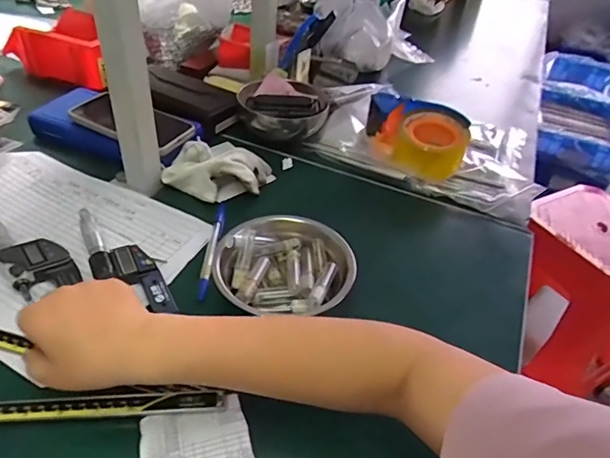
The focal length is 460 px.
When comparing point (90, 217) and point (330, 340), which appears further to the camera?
point (90, 217)

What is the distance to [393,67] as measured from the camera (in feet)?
3.45

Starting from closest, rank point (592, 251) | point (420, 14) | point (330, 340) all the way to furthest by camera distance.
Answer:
point (330, 340), point (592, 251), point (420, 14)

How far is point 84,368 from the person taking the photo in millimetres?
313

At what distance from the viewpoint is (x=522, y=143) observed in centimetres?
70.2

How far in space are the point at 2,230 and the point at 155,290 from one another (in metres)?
0.19

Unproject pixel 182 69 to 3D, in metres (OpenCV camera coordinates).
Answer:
(-0.218, -0.283, 0.822)

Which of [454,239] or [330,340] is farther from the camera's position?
[454,239]

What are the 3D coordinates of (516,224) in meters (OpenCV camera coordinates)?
(0.261, -0.006, 0.570)

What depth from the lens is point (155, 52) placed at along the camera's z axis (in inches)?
32.70

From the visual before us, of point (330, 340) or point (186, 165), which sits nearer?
point (330, 340)

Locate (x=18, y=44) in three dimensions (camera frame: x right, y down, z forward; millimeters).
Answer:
(-461, -296, 741)

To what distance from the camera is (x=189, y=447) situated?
33.9 cm

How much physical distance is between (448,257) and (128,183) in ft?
1.26

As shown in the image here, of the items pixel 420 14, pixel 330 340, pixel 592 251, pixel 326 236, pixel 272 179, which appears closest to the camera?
pixel 330 340

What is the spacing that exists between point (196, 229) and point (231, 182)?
86 millimetres

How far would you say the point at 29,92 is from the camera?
0.81 meters

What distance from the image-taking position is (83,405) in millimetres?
351

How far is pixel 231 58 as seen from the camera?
790 millimetres

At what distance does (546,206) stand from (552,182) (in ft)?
1.98

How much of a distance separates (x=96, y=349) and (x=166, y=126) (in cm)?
37.8

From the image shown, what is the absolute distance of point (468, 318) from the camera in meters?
0.49
